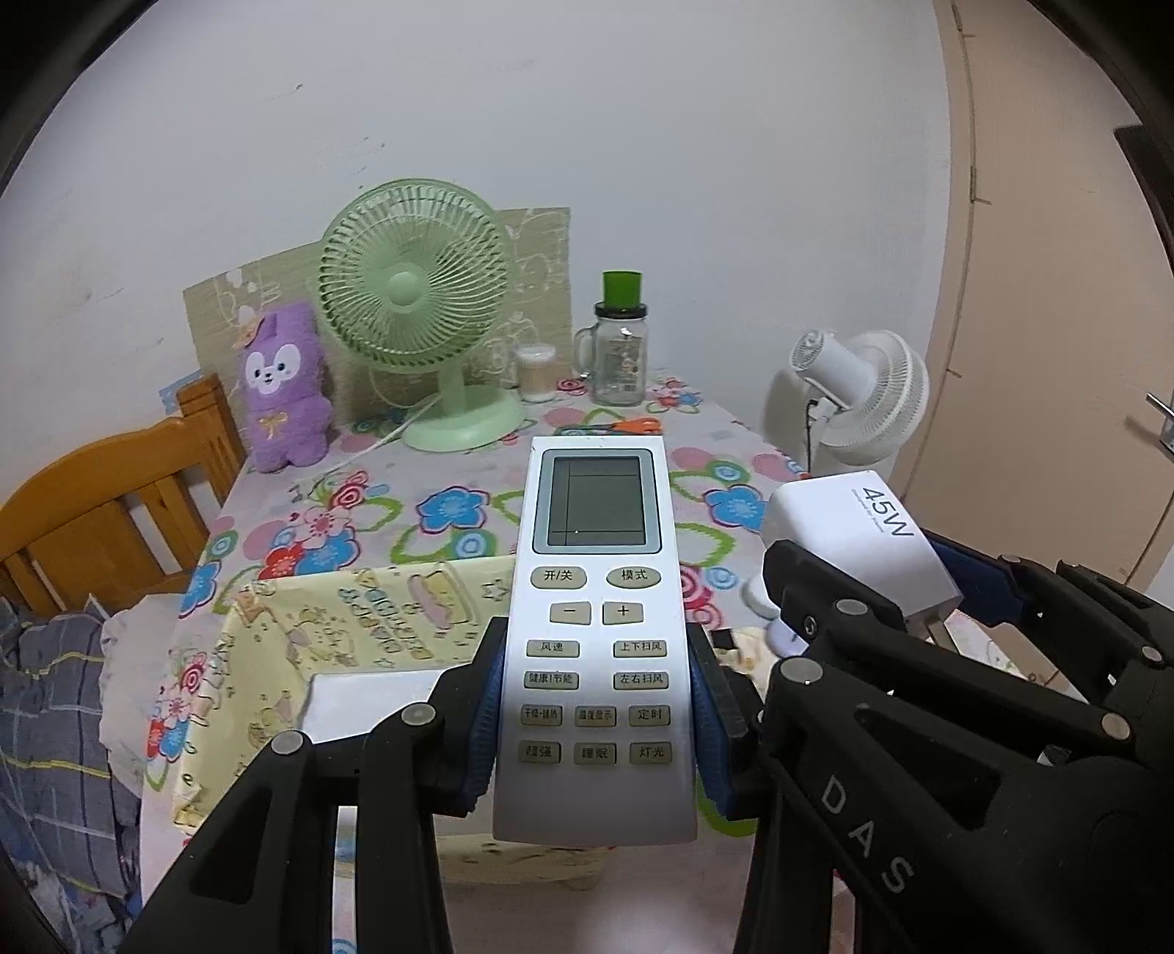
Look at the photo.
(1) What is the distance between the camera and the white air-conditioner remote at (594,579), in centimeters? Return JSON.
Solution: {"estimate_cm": 11.4}
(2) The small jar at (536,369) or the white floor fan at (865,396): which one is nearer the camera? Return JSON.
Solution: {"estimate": "small jar"}
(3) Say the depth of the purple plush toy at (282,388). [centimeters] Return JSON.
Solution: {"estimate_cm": 46.7}
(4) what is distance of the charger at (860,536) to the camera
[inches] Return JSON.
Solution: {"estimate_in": 4.5}
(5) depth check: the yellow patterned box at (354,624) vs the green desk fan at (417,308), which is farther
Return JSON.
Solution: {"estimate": "green desk fan"}
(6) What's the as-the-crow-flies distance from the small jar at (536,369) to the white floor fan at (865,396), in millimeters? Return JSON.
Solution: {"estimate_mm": 609}
